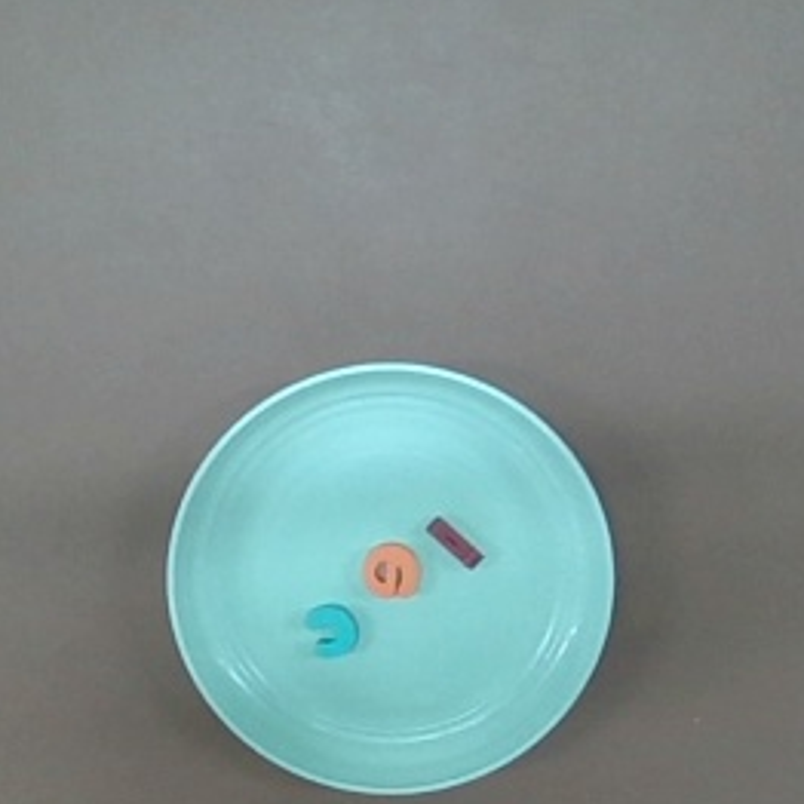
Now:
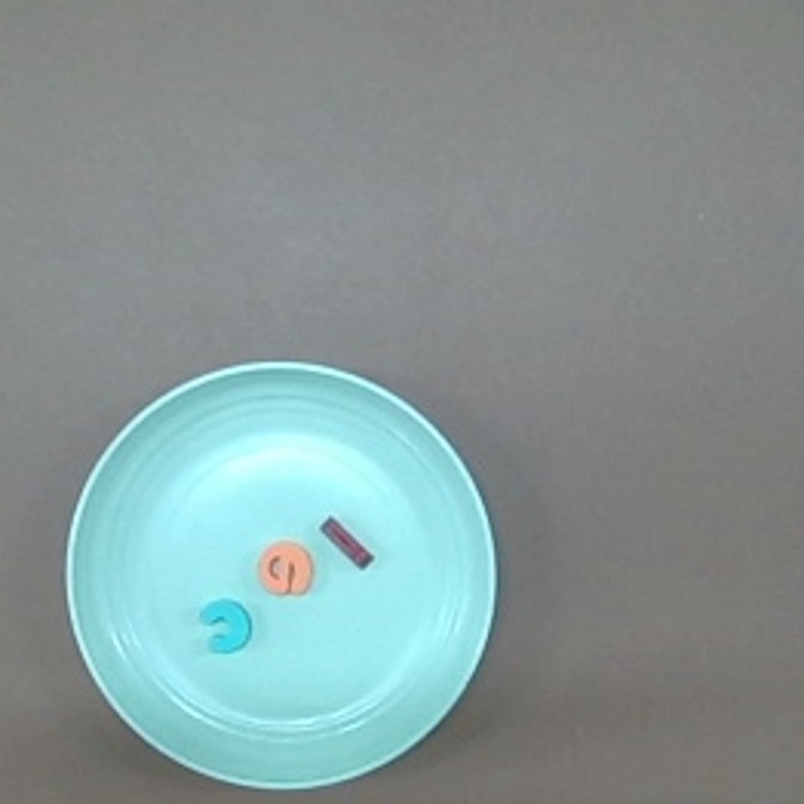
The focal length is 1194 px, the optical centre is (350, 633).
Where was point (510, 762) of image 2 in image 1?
[626, 754]
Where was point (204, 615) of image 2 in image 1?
[308, 620]
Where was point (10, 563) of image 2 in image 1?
[106, 572]
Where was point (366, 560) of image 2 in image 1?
[476, 559]
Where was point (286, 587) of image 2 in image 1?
[394, 590]
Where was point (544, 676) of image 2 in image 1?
[661, 668]
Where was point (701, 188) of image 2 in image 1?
out of view
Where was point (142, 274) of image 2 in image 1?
[229, 265]
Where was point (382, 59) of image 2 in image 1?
[483, 12]
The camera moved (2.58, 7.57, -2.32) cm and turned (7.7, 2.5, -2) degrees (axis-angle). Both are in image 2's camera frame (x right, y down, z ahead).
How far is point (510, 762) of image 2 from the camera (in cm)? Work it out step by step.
In image 1: (626, 754)
Lens distortion: small
Corrected for the turn = (626, 754) rotated by (-7.7, -2.5, 2) degrees = (570, 926)
Parallax in y = 926 - 762 = 164 px
Pixels from centre = 926 - 633 = 293 px
Depth = (focal length * move down - pixels from centre * move ahead) / parallax = (1194 * 7.57 - 293 * (-2.32)) / 164 = (9038.58 - (-679.76)) / 164 = 9718.34 / 164 = 59.3 cm
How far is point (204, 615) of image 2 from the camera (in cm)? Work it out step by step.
In image 1: (308, 620)
Lens distortion: small
Corrected for the turn = (308, 620) rotated by (-7.7, -2.5, 2) degrees = (253, 779)
Parallax in y = 779 - 615 = 164 px
Pixels from centre = 779 - 633 = 146 px
Depth = (focal length * move down - pixels from centre * move ahead) / parallax = (1194 * 7.57 - 146 * (-2.32)) / 164 = (9038.58 - (-338.72)) / 164 = 9377.3 / 164 = 57.2 cm
